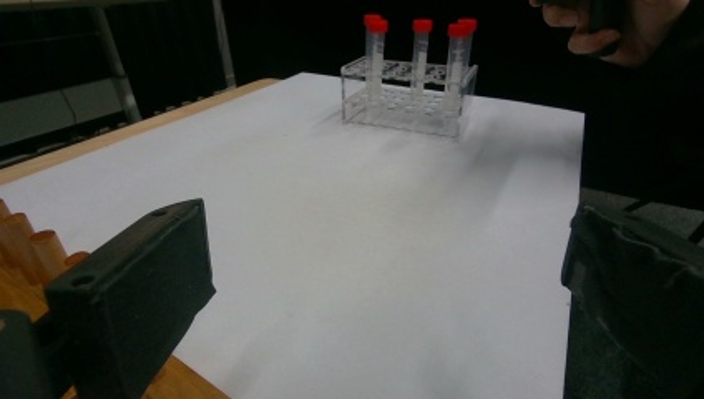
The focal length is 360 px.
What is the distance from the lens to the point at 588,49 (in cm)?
33.6

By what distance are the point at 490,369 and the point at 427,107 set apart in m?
0.32

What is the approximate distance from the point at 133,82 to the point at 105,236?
2.17 m

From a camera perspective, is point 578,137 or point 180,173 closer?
point 180,173

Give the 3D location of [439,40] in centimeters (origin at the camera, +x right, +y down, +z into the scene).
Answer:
(24.9, -44.7, 101.0)

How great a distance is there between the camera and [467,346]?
0.20 m

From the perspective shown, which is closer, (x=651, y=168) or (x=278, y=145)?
(x=278, y=145)

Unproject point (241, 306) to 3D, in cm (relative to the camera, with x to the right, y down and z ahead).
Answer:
(-6.8, 6.7, 22.3)

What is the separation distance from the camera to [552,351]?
19.3 centimetres

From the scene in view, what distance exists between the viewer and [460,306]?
8.71 inches

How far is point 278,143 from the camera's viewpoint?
432 mm

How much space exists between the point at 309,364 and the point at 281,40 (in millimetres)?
1377

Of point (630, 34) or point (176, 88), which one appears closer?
point (630, 34)

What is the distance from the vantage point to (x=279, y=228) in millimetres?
292

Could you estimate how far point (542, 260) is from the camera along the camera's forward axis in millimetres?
254

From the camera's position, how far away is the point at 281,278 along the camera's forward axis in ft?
0.80

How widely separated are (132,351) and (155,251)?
0.055 ft

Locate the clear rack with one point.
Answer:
(410, 103)
